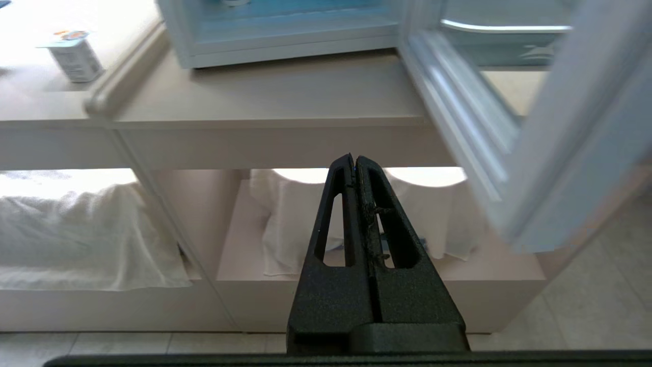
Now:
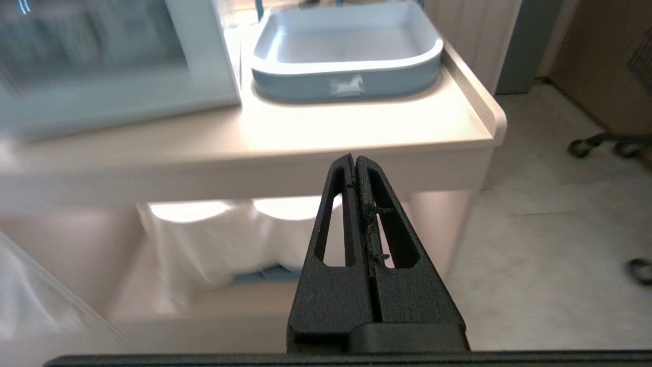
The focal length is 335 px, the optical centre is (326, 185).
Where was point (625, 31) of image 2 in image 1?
out of view
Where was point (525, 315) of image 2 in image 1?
[592, 292]
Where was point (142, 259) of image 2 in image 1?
[238, 220]
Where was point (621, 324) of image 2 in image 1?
out of view
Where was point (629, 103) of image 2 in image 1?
out of view
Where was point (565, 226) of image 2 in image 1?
[626, 208]
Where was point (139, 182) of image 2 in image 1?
[334, 137]
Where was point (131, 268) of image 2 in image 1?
[228, 228]
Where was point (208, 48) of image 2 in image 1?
out of view
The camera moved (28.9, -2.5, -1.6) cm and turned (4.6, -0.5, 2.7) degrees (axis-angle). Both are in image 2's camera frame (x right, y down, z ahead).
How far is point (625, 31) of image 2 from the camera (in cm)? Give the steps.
Same point in image 1: out of view, so can't triangulate
Estimated depth: about 165.0 cm
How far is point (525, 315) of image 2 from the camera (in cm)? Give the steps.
Same point in image 1: (592, 292)
Lens distortion: small
Corrected for the turn = (592, 292) rotated by (-4.6, 0.5, -2.7) degrees = (610, 310)
Parallax in x = 610 - 525 = 85 px
Pixels from centre = 610 - 326 = 284 px
Depth = (focal length * move right - pixels from centre * move ahead) / parallax = (335 * 28.9 - 284 * (-1.6)) / 85 = (9681.5 - (-454.4)) / 85 = 10135.9 / 85 = 119.2 cm
